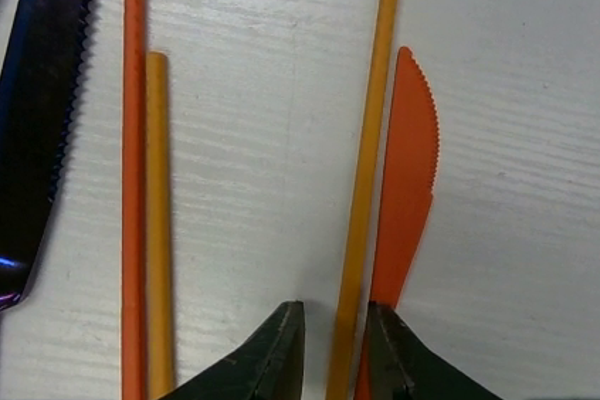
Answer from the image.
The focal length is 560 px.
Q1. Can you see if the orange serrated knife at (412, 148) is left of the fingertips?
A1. no

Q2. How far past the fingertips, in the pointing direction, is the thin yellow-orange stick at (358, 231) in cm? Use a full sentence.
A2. The approach-axis offset between the TCP and the thin yellow-orange stick at (358, 231) is 1.7 cm.

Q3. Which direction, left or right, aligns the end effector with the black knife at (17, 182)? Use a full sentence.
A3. The black knife at (17, 182) is positioned to the gripper's left.

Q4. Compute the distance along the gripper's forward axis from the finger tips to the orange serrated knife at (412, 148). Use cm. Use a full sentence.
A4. The fingertips would come level with the orange serrated knife at (412, 148) after a forward move of 3.1 cm.

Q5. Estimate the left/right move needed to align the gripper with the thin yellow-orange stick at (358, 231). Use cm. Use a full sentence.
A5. The horizontal offset in the image from the tool tip to the thin yellow-orange stick at (358, 231) is 0.7 cm to the right.

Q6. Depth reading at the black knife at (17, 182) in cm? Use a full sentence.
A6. The range from the camera to the black knife at (17, 182) is 14.3 cm.

